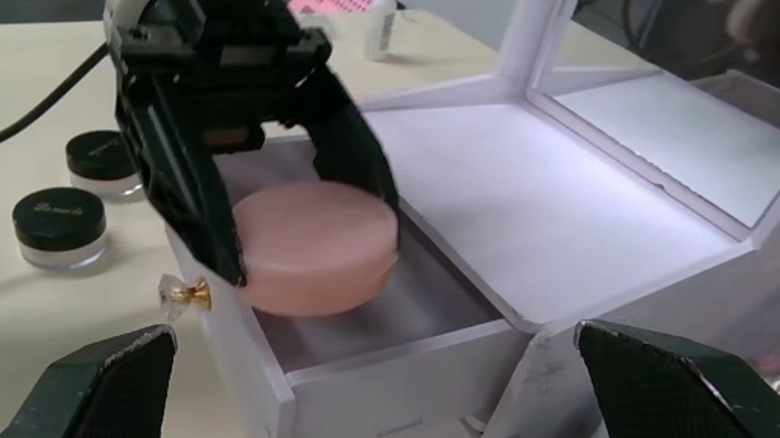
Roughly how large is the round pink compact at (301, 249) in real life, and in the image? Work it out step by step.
Actual span ≈ 4.6 cm
Opposite edges: (244, 257), (396, 238)
Span in pixels = √((396 − 244)² + (257 − 238)²) = 153 px
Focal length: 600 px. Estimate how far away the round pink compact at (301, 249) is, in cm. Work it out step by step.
Distance = focal length × actual span ÷ span in pixels = 600 × 4.6 ÷ 153 = 18.0 cm
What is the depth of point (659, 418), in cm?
8.1
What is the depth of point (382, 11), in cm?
68.0
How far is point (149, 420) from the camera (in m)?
0.085
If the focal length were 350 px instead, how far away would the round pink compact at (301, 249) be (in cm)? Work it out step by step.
Distance = focal length × actual span ÷ span in pixels = 350 × 4.6 ÷ 153 = 10.5 cm
